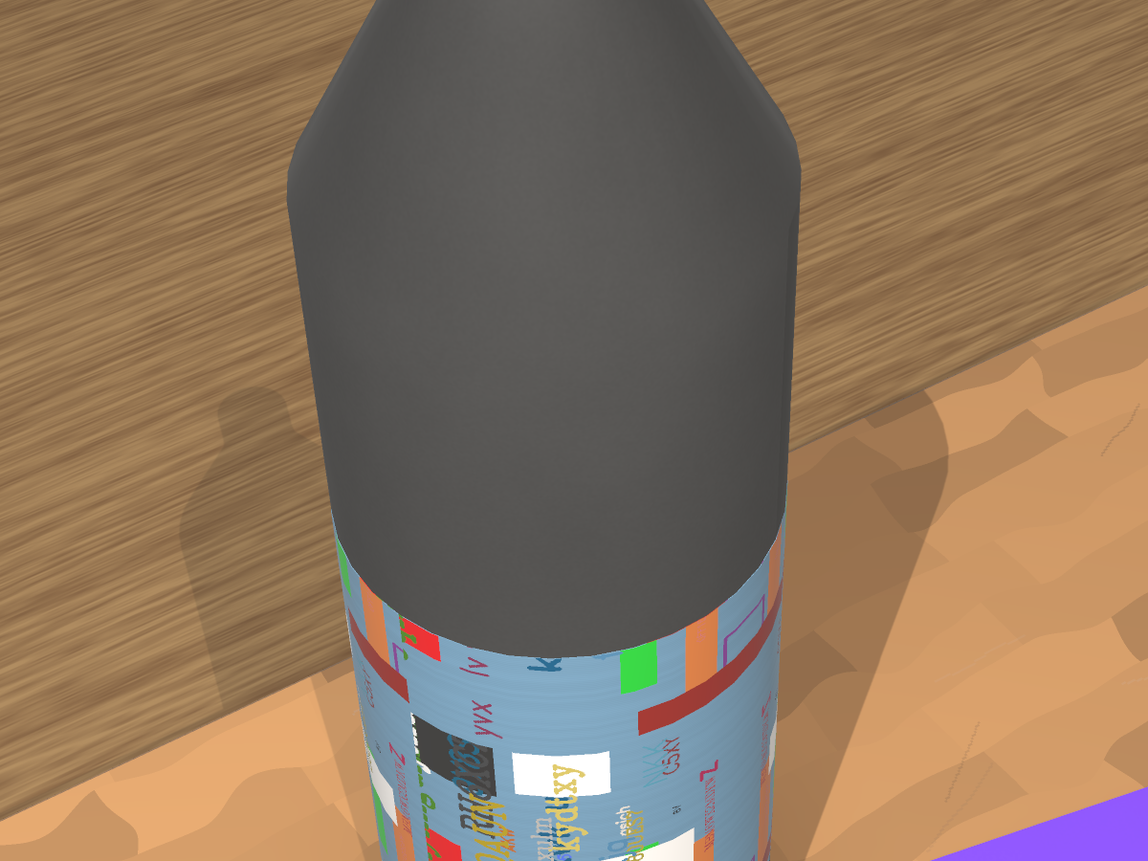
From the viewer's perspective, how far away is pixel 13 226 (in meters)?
1.889

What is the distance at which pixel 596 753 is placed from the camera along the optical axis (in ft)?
1.565

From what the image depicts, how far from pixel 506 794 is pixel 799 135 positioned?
58.68 inches

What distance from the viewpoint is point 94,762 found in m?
1.537

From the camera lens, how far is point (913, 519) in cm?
68.7

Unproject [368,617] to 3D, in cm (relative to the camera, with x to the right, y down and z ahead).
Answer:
(-3.9, 3.5, 47.7)

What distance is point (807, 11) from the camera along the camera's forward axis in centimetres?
204.7

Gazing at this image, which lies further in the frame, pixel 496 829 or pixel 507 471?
pixel 496 829

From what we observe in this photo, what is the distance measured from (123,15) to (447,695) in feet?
5.512

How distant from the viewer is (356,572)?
472 mm

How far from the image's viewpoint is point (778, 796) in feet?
2.046

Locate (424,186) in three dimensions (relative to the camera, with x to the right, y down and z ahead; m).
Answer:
(-0.024, -0.039, 0.398)

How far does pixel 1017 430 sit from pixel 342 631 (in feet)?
3.096

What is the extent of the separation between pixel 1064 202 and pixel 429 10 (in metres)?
1.535

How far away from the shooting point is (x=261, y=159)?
1.936 metres

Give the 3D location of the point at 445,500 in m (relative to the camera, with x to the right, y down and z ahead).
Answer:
(-0.022, 0.012, 0.432)

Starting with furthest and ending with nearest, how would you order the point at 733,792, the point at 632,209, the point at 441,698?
the point at 733,792 → the point at 441,698 → the point at 632,209

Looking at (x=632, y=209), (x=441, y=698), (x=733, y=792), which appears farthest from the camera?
(x=733, y=792)

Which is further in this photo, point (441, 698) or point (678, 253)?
point (441, 698)

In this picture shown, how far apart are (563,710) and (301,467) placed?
1252mm

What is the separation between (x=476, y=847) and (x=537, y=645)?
6.9cm

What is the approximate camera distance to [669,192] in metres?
0.399
